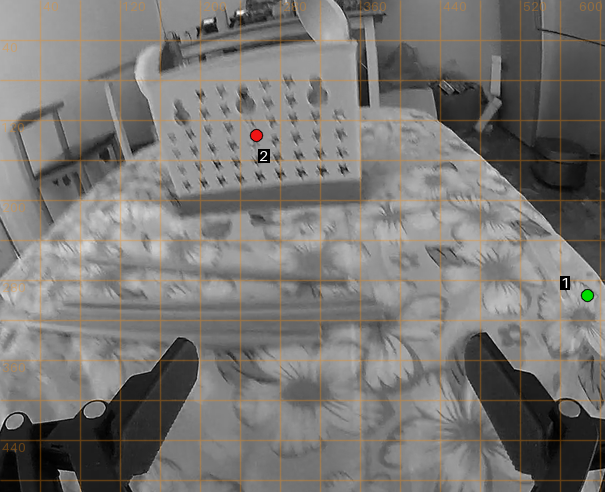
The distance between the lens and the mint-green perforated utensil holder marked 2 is 10.5 inches.
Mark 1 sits 6.0 inches from the camera.
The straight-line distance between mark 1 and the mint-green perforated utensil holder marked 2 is 10.9 inches.
